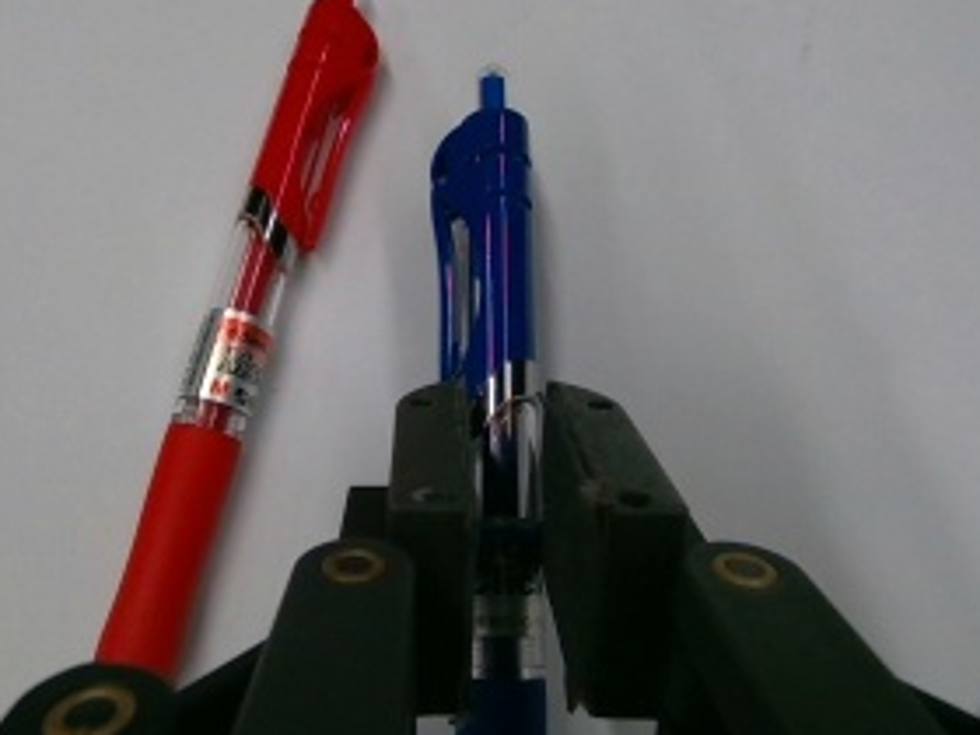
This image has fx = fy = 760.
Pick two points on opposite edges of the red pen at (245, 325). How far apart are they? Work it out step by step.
Real size: about 1.0 cm
Opposite edges: (208, 313), (272, 334)
Size in the image = sqrt((272 - 208)^2 + (334 - 313)^2) = 67 px
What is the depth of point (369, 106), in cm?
14.7
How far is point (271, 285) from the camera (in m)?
0.127
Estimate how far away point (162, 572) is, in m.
0.111
